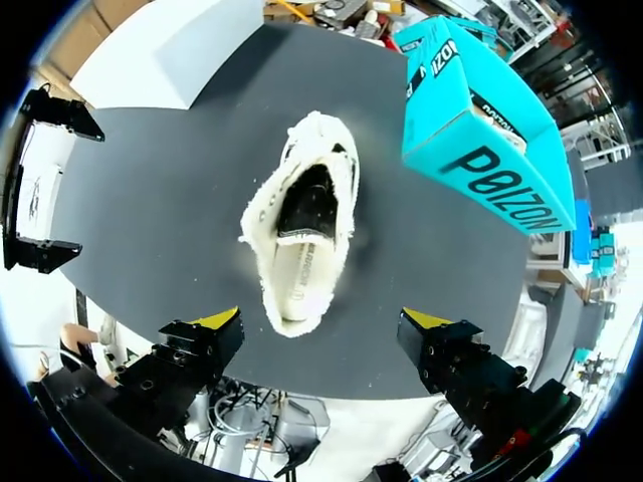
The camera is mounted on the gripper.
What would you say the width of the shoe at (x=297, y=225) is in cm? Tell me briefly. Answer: Side to side, the width of the shoe at (x=297, y=225) is about 8.6 centimetres.
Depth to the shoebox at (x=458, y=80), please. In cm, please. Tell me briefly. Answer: The estimated depth of the shoebox at (x=458, y=80) from the camera is 14.9 centimetres.
